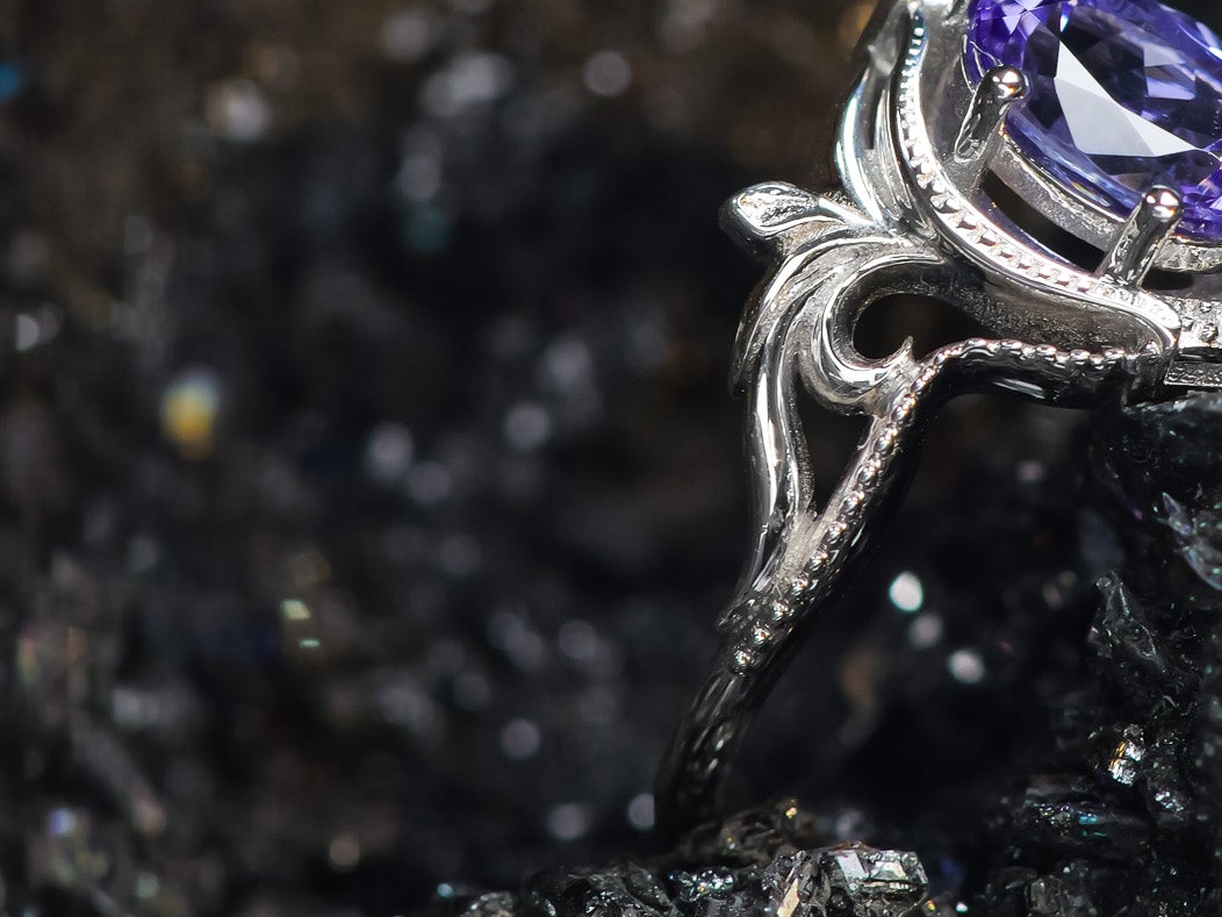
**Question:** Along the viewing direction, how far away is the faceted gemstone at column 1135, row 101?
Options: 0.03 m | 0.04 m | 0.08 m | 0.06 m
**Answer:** 0.08 m

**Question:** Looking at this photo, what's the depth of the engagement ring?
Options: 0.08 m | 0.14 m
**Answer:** 0.08 m

